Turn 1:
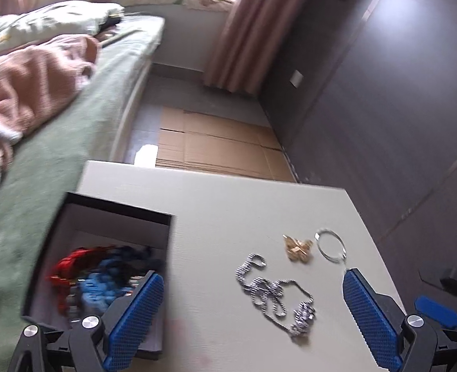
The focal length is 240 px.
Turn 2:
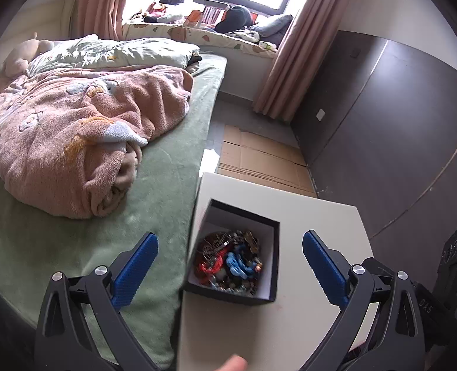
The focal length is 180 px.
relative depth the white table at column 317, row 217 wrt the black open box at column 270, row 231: 11.1 centimeters
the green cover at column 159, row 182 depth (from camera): 30.0 centimeters
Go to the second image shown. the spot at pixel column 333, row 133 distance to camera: 107.1 centimeters
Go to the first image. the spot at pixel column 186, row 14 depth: 129.8 centimeters
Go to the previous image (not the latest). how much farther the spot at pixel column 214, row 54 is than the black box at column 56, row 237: 124.9 centimeters
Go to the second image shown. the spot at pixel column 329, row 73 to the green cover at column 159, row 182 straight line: 160.7 centimeters
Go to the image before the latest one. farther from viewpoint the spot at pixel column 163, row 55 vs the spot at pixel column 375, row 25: the spot at pixel column 163, row 55
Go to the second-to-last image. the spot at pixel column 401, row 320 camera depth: 6.2 centimeters
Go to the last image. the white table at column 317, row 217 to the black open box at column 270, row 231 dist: 17.7 centimeters
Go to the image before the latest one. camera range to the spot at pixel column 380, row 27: 70.1 centimeters
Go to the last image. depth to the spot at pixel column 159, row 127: 36.4 centimeters
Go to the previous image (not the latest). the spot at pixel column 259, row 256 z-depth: 27.2 centimeters
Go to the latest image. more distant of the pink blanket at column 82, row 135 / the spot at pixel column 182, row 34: the spot at pixel column 182, row 34
